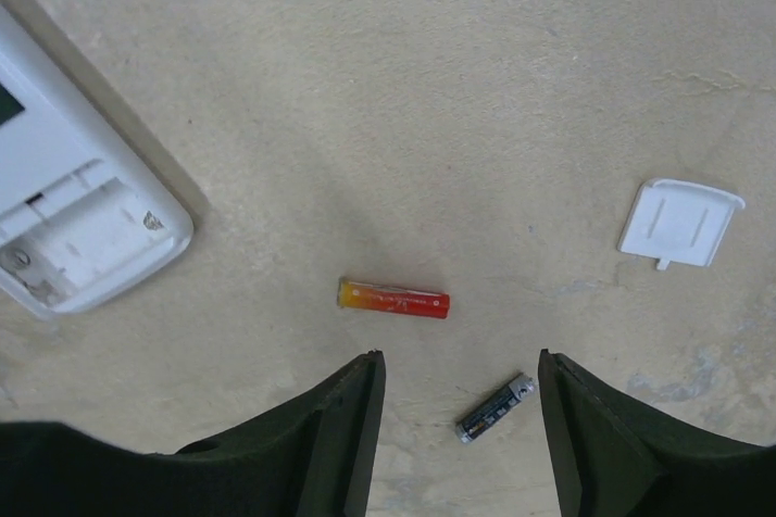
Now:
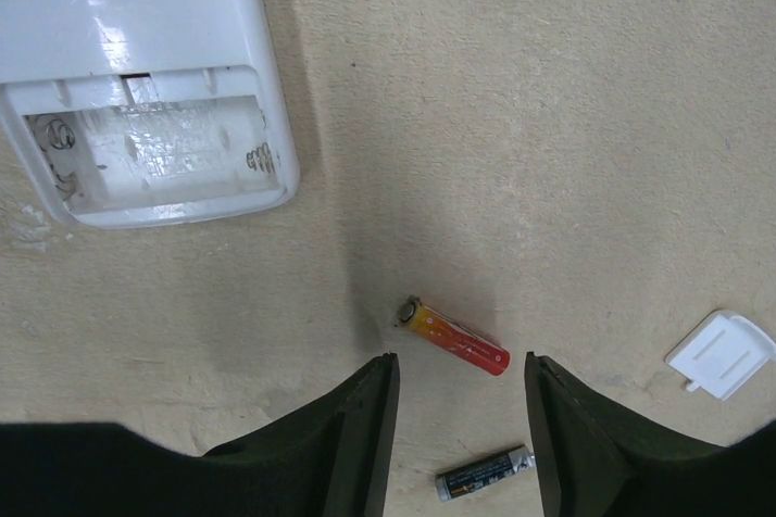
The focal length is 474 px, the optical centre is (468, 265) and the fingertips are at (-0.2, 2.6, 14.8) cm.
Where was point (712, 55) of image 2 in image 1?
out of view
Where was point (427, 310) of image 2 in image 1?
[353, 285]
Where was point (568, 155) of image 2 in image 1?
[403, 110]
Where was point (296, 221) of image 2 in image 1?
[216, 255]
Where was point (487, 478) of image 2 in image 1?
[495, 412]
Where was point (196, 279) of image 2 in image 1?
[172, 326]
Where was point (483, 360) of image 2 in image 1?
[423, 309]
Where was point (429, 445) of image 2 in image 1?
[434, 399]
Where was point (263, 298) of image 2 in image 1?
[226, 322]
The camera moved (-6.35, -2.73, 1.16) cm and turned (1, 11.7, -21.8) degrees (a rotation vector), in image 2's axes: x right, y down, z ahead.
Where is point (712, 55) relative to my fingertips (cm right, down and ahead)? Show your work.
Same point in image 1: out of view, so can't triangulate
Depth: about 14.0 cm
Right of the camera = (x - centre x) * depth / focal length = (712 - 468) * 14.0 / 474 = 7.2 cm
Down from the camera = (y - centre y) * depth / focal length = (55 - 265) * 14.0 / 474 = -6.2 cm
From the fingertips = (right, down, depth) - fingertips = (7.2, -6.2, 14.0) - (-0.2, 2.6, 14.8) = (7.4, -8.8, -0.8) cm
Would closing now pinch that exact spot? no
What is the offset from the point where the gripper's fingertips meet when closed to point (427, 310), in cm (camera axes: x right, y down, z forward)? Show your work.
Same point in image 1: (353, 285)
Lens distortion: small
Corrected for the turn = (353, 285) rotated by (-1, -11.7, 21.8) degrees = (245, 228)
Parallax in x = 245 - 427 = -182 px
Pixels from centre = 245 - 468 = -223 px
Depth = (focal length * move right - pixels from centre * move ahead) / parallax = (474 * (-6.35) - (-223) * 1.16) / (-182) = (-3009.9 - (-258.68)) / (-182) = -2751.22 / (-182) = 15.1 cm
Right of the camera = (x - centre x) * depth / focal length = (427 - 468) * 15.1 / 474 = -1.3 cm
Down from the camera = (y - centre y) * depth / focal length = (310 - 265) * 15.1 / 474 = 1.4 cm
From the fingertips = (right, down, depth) - fingertips = (-1.3, 1.4, 15.1) - (-0.2, 2.6, 14.8) = (-1.1, -1.2, 0.3) cm
Would closing now pinch that exact spot? maybe
